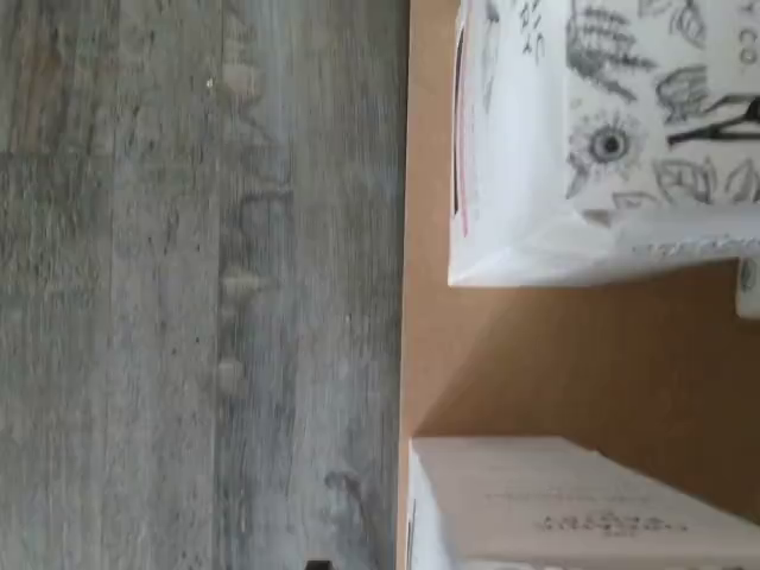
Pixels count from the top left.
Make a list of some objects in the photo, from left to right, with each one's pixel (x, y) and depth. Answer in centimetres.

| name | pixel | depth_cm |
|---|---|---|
| white box | [475, 504] | 16.9 |
| white illustrated package | [595, 140] | 13.0 |

